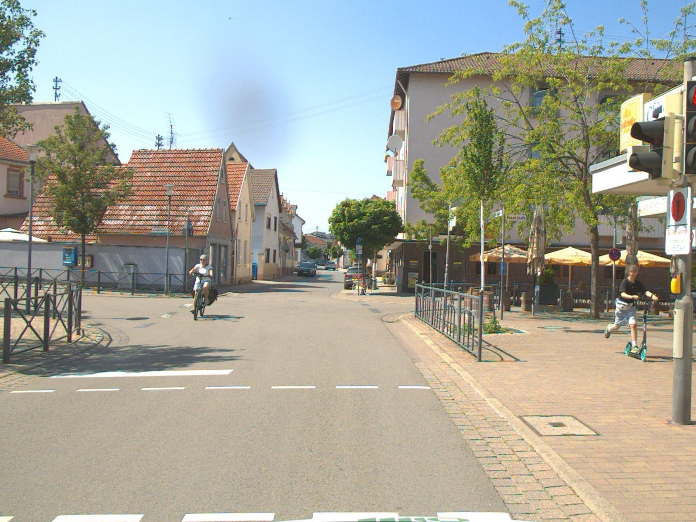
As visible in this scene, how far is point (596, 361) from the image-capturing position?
10151 mm

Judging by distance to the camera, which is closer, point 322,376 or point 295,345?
point 322,376

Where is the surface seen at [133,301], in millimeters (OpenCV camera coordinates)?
(-7977, 1433, 26479)

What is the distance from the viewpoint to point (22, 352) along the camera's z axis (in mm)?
11938

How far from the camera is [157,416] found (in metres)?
6.90

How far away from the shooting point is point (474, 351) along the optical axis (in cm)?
1140

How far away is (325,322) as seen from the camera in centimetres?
1847

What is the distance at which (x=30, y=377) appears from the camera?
9.59 meters

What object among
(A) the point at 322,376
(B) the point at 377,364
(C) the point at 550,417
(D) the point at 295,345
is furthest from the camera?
(D) the point at 295,345

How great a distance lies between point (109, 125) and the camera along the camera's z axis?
34680 millimetres

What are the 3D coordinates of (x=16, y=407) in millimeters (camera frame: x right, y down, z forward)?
(-3460, 1458, 7498)

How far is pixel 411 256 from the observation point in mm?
40323

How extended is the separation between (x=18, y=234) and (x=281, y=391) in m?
34.5

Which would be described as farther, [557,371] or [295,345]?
[295,345]

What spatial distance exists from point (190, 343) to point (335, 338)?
289 centimetres

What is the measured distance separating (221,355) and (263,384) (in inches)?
138

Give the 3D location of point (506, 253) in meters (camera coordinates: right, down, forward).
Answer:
(7.51, -0.35, 33.06)

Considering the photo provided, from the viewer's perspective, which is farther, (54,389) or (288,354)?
(288,354)

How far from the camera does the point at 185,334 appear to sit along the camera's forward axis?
52.1 feet

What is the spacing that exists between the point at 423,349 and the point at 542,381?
13.2ft

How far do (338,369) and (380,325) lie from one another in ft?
27.2

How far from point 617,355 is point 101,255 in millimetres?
28695

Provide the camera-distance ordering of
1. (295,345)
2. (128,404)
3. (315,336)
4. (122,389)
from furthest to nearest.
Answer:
(315,336), (295,345), (122,389), (128,404)
